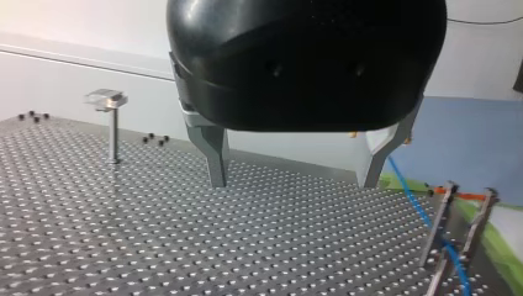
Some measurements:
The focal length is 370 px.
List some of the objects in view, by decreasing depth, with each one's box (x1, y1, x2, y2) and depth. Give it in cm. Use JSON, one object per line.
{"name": "green tape", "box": [380, 173, 429, 192], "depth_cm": 68.8}
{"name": "metal post", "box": [109, 109, 120, 164], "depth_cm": 56.2}
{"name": "metal bracket", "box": [85, 89, 128, 164], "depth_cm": 51.5}
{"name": "metal post", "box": [426, 249, 450, 296], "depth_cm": 25.5}
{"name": "metal post", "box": [419, 181, 459, 268], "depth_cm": 24.9}
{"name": "metal post", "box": [460, 189, 500, 268], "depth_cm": 23.9}

